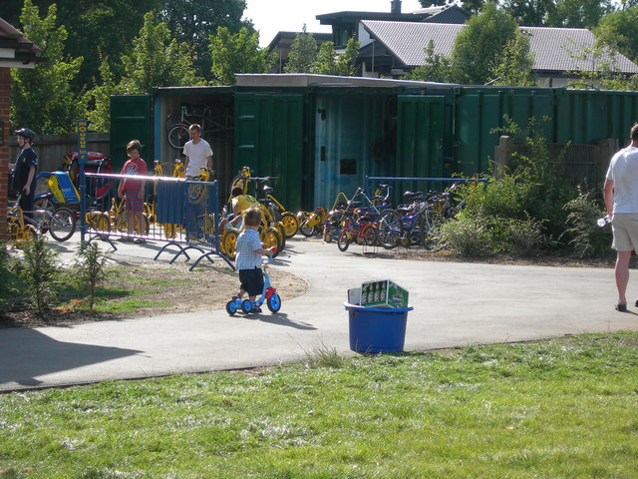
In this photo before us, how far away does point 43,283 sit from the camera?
34.6 feet

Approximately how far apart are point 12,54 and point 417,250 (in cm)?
793

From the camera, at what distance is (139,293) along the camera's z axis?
12328 millimetres

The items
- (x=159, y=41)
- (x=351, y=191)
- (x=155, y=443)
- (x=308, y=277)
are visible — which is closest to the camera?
(x=155, y=443)

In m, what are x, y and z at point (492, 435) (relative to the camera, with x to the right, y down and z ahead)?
(1.06, 1.20, 6.10)

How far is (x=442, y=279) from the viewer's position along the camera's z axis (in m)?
14.2

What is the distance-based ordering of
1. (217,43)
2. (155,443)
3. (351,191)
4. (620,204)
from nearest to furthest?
(155,443), (620,204), (351,191), (217,43)

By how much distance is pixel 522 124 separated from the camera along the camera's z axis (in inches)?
767

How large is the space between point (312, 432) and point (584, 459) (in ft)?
5.32

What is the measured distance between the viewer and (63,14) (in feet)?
165

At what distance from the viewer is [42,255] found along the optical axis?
413 inches

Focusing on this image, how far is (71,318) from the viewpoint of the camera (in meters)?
10.6

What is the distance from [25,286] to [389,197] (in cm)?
1070

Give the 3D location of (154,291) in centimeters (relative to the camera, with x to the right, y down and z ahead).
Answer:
(-206, 65, 1248)

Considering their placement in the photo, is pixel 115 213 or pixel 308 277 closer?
pixel 308 277

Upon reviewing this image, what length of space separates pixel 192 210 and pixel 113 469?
9632 millimetres

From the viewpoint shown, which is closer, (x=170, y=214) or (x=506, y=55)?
(x=170, y=214)

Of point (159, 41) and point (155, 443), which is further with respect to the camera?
point (159, 41)

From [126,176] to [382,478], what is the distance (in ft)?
38.7

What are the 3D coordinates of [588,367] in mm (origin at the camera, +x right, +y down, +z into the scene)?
(2225, 1057, 8250)

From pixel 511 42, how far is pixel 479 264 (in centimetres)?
3547

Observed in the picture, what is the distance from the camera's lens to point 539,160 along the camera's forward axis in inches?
696

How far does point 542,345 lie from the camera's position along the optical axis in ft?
30.5
